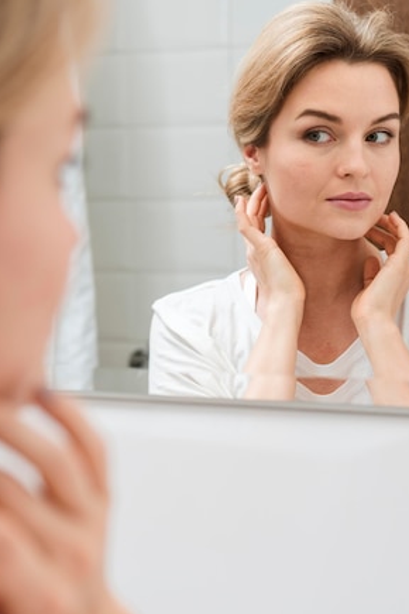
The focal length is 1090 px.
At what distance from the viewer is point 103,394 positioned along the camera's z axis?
96cm

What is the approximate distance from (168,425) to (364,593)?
0.21m

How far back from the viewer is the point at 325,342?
0.87 meters

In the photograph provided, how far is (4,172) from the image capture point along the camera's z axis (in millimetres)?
387

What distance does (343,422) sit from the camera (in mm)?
876

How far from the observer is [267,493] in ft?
2.92

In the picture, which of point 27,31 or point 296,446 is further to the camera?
point 296,446

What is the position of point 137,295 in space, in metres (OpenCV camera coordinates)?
(-0.06, -0.01, 0.93)

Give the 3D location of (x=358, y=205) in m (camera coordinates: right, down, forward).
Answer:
(0.12, -0.08, 0.84)

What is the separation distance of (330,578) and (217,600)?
98 millimetres

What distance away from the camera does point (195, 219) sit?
895mm

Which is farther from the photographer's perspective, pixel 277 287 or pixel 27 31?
pixel 277 287

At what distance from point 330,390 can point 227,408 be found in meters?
0.09

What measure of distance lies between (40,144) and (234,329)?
51cm

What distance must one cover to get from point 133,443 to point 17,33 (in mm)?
609

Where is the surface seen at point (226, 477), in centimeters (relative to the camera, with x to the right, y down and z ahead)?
(2, 14, 90)

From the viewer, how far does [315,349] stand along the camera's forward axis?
0.88m

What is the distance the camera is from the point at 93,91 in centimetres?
92

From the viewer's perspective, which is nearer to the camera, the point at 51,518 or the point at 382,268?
the point at 51,518

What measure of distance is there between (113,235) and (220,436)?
7.6 inches

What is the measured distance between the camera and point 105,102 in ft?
3.00
